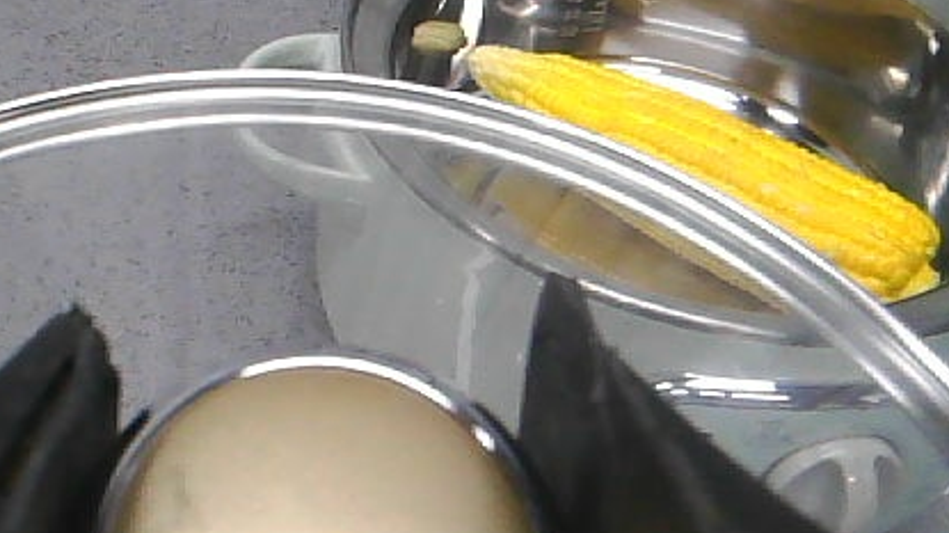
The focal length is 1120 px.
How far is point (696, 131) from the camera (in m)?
0.399
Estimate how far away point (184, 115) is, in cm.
20.4
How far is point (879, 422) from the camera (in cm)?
29.5
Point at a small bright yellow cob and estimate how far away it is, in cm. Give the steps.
Location: (847, 213)
Edge pixels: (513, 48), (935, 269)
Apparent span = √((935 - 513)² + (269 - 48)²) = 476 px
Real span ≈ 16.9 cm
Distance = focal length × real span / apparent span = 1120 × 16.9 / 476 = 39.8 cm
